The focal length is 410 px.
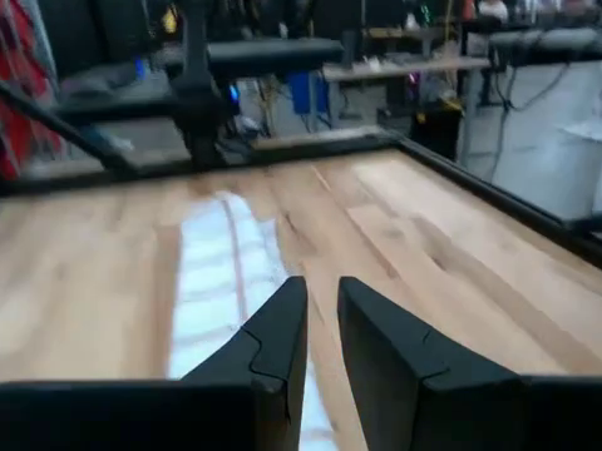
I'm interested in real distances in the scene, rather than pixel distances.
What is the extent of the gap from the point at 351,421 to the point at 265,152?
1.904 ft

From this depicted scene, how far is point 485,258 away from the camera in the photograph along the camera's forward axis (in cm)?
43.3

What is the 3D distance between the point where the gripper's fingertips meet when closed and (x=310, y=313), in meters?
0.26

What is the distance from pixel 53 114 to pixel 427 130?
256.5 centimetres

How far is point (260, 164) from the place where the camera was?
746mm

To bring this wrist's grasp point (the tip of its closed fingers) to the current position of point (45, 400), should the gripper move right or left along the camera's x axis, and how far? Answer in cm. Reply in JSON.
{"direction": "left", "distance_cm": 2.8}

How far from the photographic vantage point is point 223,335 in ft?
1.08

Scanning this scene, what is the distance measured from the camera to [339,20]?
9.357 ft

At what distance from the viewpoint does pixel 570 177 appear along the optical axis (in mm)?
2745

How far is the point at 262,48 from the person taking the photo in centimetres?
104.0

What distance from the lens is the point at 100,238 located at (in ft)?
1.65

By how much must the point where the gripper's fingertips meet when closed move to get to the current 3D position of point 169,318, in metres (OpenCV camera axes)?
(-0.124, 0.064, 0.248)

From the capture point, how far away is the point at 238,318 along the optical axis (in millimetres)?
348

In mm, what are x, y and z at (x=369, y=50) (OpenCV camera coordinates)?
(516, -1327, 3089)

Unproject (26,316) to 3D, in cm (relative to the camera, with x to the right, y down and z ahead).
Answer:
(-25.2, 8.3, 36.2)

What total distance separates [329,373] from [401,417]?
0.805 feet

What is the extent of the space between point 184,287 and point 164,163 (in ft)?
1.31

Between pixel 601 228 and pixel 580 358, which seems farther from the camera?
pixel 601 228

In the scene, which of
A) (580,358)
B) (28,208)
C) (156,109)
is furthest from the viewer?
(156,109)

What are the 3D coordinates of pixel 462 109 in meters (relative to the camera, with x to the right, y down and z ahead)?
(1.098, -0.792, 2.797)

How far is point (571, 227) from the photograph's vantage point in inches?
17.59

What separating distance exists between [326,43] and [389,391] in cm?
116.2

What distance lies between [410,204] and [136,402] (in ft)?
1.84

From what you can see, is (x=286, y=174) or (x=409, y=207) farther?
(x=286, y=174)

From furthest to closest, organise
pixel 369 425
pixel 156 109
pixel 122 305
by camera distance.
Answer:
pixel 156 109
pixel 122 305
pixel 369 425

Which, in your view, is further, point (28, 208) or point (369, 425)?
point (28, 208)

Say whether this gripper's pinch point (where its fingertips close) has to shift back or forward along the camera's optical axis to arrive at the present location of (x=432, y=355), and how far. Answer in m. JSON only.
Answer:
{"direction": "back", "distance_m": 0.045}
